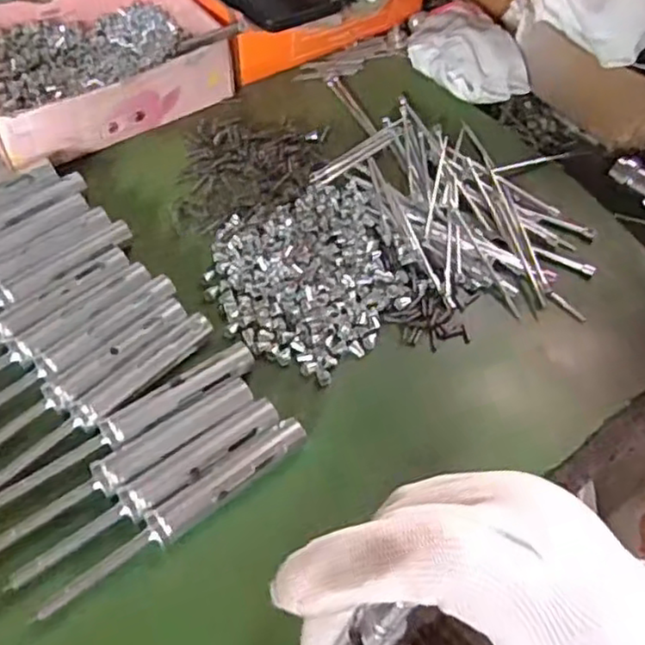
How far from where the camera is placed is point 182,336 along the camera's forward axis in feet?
1.262

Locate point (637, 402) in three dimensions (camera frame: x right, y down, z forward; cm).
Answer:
(18.0, 4.5, 39.0)

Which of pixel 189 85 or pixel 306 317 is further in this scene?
pixel 189 85

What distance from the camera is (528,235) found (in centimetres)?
44.4

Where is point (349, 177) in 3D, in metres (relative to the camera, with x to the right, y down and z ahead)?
(0.019, -0.103, 0.469)

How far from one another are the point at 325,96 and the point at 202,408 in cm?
28.1

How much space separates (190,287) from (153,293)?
0.028 m

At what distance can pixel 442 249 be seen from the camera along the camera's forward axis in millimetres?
432

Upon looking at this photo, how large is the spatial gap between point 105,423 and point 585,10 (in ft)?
1.329

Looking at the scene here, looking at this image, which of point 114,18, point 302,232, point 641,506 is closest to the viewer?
point 302,232

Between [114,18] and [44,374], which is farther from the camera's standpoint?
[114,18]

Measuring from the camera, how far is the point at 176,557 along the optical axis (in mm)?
337

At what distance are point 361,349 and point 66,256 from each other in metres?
0.190

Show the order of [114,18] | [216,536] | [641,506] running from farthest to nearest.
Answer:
[114,18] > [641,506] > [216,536]

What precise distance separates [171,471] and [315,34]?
1.156 ft

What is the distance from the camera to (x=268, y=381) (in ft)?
1.270

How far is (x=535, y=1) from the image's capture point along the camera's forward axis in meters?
0.465

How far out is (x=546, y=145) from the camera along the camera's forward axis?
1.661 ft

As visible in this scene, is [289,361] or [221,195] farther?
[221,195]

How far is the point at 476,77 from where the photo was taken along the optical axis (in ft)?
1.608

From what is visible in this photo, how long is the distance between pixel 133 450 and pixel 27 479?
0.172 ft

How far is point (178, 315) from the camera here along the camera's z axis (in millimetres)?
391

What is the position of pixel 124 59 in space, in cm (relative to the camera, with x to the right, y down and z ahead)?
(-15.4, -20.4, 50.6)
